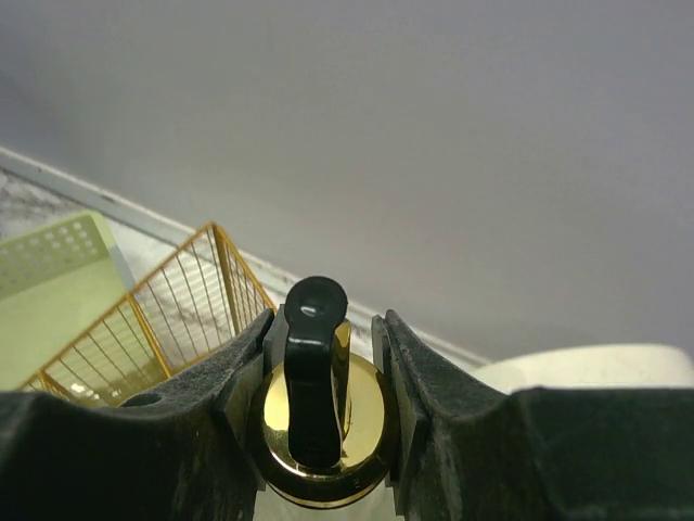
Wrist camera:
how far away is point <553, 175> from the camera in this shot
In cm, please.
around 30.3 cm

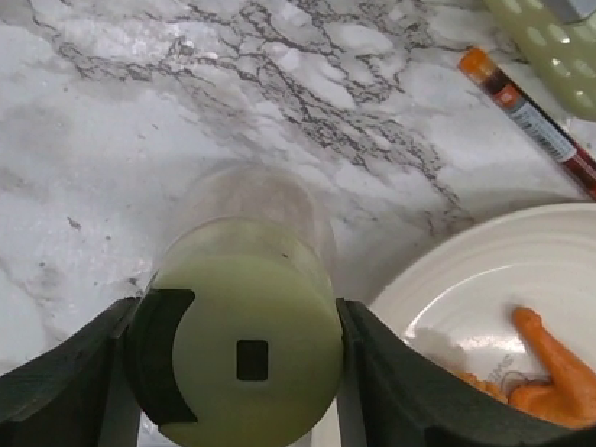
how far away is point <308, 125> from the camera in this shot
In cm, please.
around 22.7 cm

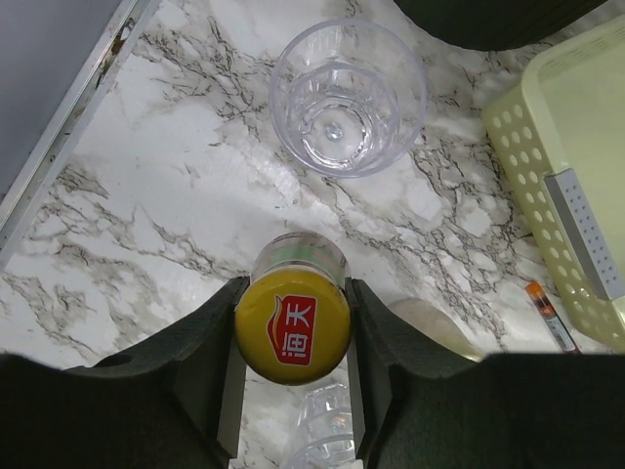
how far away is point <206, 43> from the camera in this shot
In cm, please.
around 28.6 cm

